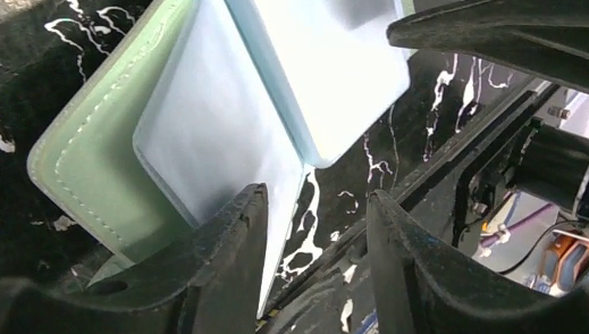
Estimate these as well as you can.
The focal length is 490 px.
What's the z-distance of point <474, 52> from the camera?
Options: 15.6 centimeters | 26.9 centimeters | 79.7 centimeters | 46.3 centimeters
15.6 centimeters
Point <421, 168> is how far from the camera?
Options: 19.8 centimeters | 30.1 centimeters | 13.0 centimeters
30.1 centimeters
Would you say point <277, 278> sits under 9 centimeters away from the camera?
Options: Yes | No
No
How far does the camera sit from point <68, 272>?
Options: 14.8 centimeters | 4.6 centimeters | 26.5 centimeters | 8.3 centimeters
14.8 centimeters
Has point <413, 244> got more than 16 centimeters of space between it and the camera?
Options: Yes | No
No
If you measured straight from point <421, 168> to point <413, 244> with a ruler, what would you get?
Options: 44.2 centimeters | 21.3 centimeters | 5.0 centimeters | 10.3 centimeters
21.3 centimeters
